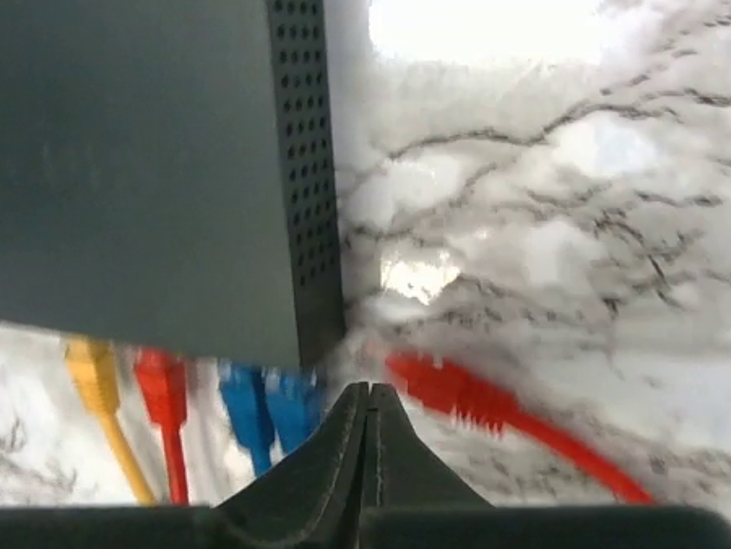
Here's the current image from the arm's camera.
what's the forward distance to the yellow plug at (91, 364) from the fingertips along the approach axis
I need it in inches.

~1.4 inches.

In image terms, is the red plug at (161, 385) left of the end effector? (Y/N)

Y.

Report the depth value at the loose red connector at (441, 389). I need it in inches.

~6.5 inches.

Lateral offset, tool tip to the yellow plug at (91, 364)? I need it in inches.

Left by 3.5 inches.

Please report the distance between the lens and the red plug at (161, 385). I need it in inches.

~7.5 inches.

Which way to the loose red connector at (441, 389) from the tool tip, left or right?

Right.

